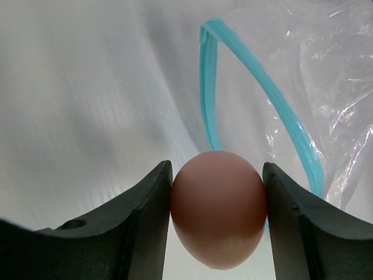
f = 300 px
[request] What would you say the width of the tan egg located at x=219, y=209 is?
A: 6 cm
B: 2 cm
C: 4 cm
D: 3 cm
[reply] C
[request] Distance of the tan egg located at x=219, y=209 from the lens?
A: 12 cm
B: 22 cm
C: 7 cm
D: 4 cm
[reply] A
